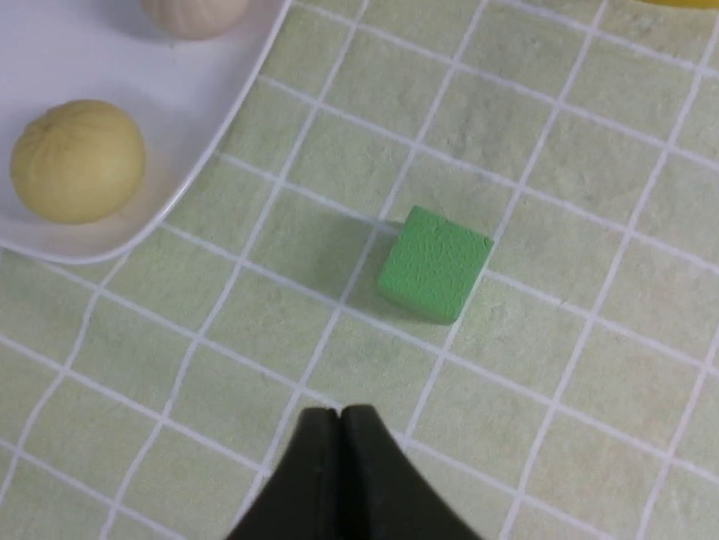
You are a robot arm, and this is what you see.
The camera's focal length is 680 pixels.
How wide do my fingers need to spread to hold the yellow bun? Approximately 5.5 centimetres
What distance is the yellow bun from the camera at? Approximately 27.1 centimetres
